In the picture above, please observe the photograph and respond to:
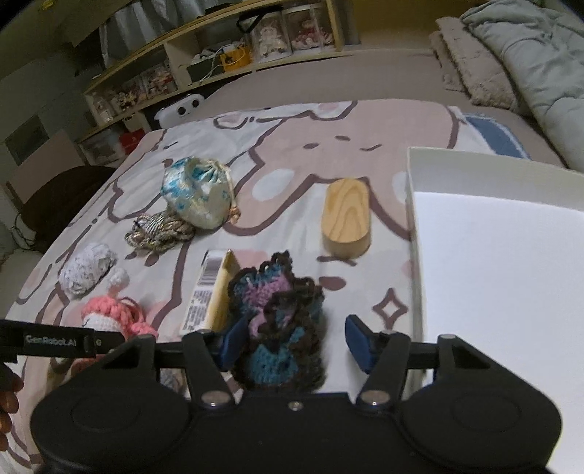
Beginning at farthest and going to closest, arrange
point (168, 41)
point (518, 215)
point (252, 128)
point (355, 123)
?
point (168, 41) → point (252, 128) → point (355, 123) → point (518, 215)

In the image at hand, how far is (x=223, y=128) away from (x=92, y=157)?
1598 millimetres

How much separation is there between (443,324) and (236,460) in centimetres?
17.8

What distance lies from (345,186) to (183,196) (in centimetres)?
16.8

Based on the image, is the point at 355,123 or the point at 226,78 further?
the point at 226,78

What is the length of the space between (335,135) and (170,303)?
1.065 ft

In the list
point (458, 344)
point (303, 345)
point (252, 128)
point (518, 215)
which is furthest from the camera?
point (252, 128)

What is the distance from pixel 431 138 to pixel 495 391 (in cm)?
37.0

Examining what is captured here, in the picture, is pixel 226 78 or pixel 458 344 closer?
pixel 458 344

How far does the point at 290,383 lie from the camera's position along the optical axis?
5.09 inches

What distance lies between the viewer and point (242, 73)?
92.1cm

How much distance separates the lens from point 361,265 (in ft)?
0.760

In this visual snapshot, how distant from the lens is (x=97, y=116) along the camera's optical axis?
112.2 centimetres

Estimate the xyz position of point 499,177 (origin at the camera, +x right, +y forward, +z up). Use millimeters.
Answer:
(210, 218, 80)

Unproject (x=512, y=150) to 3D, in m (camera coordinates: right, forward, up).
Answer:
(0.316, 0.286, 0.153)

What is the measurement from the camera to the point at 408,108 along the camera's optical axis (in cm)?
39.0

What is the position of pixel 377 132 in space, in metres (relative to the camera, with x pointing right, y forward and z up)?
(0.119, 0.367, 0.181)

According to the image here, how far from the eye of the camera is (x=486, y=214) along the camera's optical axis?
0.225 m

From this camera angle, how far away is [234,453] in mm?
39

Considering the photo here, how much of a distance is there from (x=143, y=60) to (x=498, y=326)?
168.8 centimetres

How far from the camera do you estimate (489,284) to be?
180mm

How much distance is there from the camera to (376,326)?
19.1 cm
